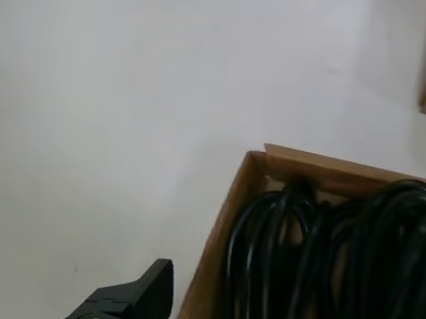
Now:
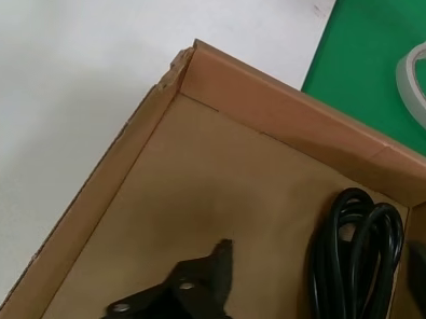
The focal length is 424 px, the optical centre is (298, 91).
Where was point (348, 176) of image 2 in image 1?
out of view
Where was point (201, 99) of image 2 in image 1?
out of view
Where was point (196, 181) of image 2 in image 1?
out of view
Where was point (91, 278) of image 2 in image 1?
out of view
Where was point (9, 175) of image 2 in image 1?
out of view
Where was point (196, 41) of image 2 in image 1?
out of view
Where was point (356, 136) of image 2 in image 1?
out of view
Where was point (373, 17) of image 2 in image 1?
out of view
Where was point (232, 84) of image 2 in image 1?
out of view
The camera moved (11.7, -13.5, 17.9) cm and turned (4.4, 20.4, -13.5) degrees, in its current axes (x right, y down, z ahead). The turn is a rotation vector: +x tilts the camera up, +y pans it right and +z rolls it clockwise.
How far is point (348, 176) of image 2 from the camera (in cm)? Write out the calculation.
In image 1: out of view, so can't triangulate
Estimated depth ≈ 27.8 cm
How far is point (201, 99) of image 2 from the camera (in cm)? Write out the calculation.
In image 1: out of view, so can't triangulate
Estimated depth ≈ 25.8 cm
